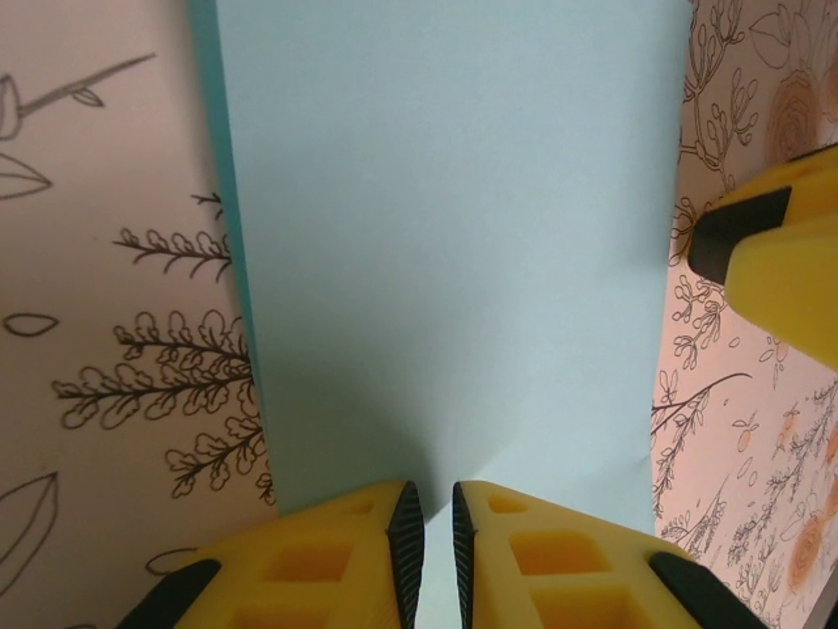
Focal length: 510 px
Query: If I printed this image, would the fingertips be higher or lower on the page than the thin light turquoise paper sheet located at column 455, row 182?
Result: Lower.
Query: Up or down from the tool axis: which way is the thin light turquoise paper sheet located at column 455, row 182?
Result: Up.
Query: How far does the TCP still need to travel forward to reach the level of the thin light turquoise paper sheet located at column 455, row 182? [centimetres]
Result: 1.7 centimetres.
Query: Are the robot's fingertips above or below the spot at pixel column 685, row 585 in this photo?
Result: Above.
